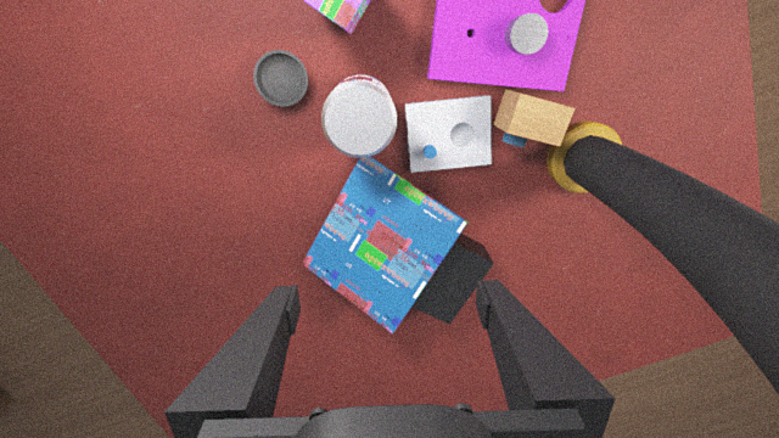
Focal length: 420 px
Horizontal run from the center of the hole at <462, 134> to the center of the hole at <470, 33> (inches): 4.5
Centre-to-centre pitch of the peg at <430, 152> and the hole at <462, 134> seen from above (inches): 1.7
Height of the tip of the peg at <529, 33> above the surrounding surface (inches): 0.9
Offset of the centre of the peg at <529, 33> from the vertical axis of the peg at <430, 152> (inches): 6.5
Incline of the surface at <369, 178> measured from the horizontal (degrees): 26
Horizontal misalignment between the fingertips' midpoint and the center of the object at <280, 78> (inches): 4.8
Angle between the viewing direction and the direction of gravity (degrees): 22
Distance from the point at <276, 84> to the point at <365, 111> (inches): 5.9
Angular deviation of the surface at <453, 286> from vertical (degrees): 90
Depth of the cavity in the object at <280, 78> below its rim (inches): 0.5
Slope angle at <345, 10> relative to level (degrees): 0
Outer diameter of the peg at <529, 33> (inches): 1.6
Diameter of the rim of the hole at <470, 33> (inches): 0.4
